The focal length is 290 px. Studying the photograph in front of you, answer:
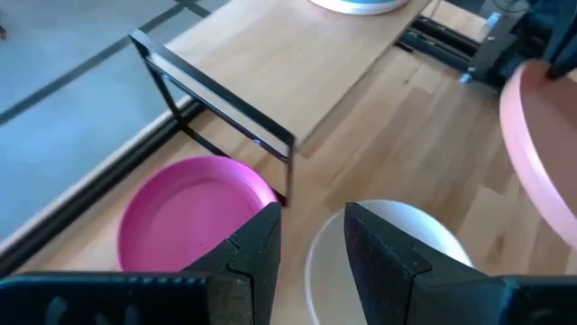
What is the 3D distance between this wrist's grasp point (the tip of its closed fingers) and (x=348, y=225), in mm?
15

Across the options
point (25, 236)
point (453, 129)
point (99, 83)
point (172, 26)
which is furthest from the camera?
point (172, 26)

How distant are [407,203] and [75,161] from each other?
1521 millimetres

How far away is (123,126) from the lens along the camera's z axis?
4.807 feet

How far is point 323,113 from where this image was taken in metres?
0.294

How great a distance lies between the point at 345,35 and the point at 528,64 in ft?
0.610

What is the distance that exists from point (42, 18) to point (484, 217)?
2.486 m

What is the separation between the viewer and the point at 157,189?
38.2cm

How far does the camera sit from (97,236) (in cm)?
36.6

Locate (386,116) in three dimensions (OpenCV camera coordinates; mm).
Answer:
(159, -82, 484)

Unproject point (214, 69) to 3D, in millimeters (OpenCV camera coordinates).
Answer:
(-82, -103, 314)

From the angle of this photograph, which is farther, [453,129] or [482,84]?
[482,84]

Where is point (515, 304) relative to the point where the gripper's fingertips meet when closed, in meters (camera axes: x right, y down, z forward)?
(0.019, -0.001, -0.072)

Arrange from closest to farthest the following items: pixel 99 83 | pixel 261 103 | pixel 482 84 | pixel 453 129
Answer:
pixel 261 103
pixel 453 129
pixel 482 84
pixel 99 83

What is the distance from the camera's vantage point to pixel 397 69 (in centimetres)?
53.8

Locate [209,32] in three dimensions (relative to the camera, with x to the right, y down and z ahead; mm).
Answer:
(-95, -155, 340)

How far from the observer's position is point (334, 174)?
0.427 meters

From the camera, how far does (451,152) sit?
457 mm

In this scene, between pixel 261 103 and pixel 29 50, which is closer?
pixel 261 103

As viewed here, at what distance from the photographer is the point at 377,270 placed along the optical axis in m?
0.076

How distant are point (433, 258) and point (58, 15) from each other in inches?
98.21

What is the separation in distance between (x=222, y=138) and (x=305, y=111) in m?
0.193

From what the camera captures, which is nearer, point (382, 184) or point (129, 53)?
point (382, 184)

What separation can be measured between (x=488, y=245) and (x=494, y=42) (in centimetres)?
38.6

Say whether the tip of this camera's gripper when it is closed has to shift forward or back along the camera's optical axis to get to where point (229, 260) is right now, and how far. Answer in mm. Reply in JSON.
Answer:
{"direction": "back", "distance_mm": 46}

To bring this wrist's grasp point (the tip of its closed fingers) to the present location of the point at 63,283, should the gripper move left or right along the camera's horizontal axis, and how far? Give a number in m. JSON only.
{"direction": "left", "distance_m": 0.037}

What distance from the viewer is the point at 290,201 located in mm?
396
